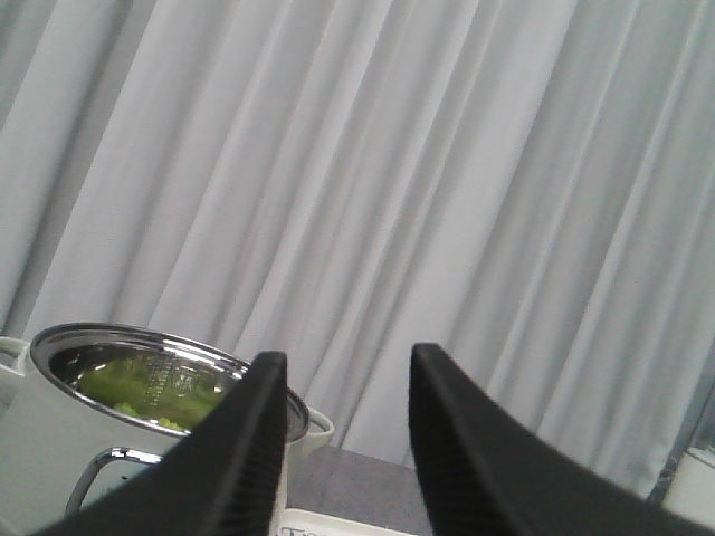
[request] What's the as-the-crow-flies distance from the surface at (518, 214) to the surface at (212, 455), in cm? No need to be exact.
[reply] 88cm.
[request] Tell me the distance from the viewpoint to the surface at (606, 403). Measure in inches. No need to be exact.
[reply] 38in.
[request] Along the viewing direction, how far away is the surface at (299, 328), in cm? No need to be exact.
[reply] 84cm.
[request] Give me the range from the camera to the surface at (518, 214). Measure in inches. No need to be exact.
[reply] 35in.
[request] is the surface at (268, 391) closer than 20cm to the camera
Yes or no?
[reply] Yes.
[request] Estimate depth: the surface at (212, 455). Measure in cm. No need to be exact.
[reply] 8cm.
